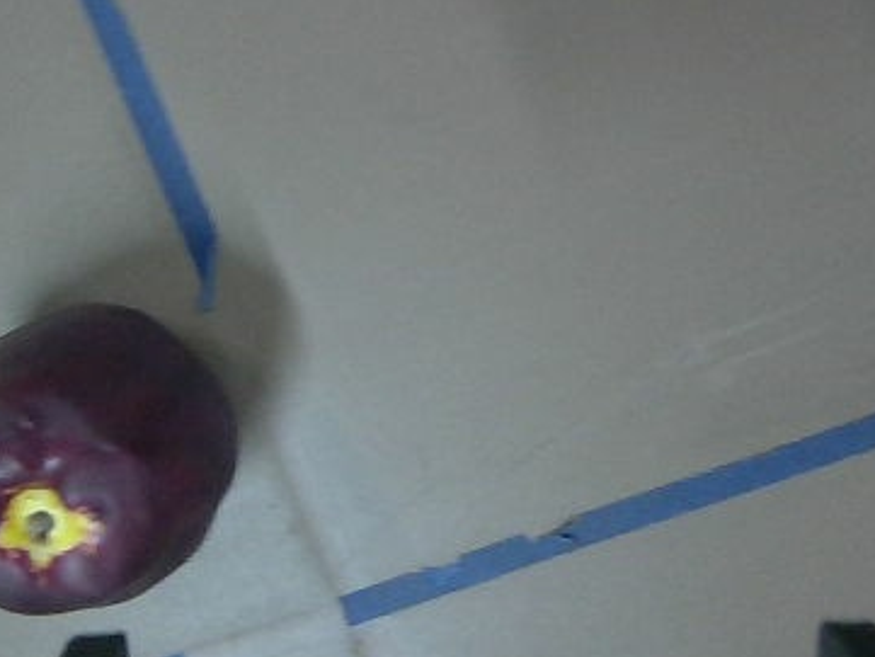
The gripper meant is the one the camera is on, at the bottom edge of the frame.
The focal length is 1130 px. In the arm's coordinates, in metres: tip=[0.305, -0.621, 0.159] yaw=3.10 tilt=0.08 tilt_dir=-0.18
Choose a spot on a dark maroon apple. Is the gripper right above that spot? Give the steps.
Dark maroon apple: pixel (78, 447)
Where the gripper would land: (472, 395)
Error right in the image ~ -0.089 m
Error up in the image ~ 0.004 m
Image right, in the arm's axes = (cos(yaw), sin(yaw)) = (cos(3.10), sin(3.10)) = (-0.999, 0.042)
Image up, in the arm's axes = (-sin(yaw), cos(yaw)) = (-0.042, -0.999)
Move = error right * image right + error up * image up = -0.089 * (-0.999, 0.042) + 0.004 * (-0.042, -0.999) = (0.089, -0.008) m
New position = tip + move = (0.305, -0.621) + (0.089, -0.008) = (0.394, -0.629) m
Length of the move = sqrt(0.089**2 + (-0.008)**2) = 0.089 m
Lined up (within 0.02 m)? 0.089 >= 0.02, so no
